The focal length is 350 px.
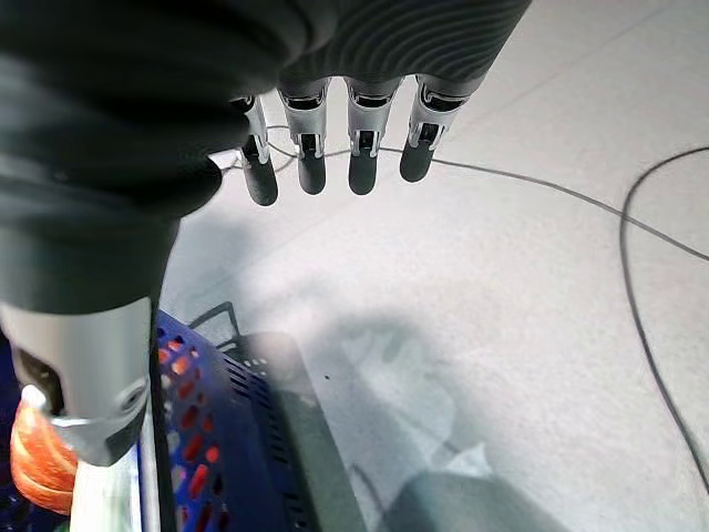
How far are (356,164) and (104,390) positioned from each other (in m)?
0.145

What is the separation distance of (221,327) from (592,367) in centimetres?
61.9

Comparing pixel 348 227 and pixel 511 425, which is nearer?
pixel 511 425

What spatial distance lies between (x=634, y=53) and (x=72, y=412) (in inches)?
37.05

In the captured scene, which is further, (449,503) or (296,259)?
(296,259)

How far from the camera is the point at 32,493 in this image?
34.1 centimetres

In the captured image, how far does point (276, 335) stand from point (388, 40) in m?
0.606

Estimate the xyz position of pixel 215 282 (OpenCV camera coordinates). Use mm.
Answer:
(-266, -1, 765)

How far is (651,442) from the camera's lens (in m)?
0.420

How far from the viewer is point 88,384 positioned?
0.065 metres

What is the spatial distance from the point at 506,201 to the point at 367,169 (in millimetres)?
515

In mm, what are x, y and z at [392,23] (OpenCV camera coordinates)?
(11, -53, 73)

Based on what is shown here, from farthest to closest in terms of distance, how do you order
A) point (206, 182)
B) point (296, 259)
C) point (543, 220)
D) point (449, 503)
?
point (296, 259), point (543, 220), point (449, 503), point (206, 182)

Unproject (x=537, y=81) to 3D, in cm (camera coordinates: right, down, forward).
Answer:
(38.9, -39.2, 68.9)

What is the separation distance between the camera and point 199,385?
324 mm

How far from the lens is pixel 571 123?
24.61 inches

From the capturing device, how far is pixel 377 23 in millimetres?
73

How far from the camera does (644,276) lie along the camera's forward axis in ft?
1.605

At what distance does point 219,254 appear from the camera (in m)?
0.798

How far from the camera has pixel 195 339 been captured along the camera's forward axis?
0.366 meters

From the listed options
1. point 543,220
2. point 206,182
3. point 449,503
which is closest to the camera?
point 206,182

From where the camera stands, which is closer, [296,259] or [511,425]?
[511,425]
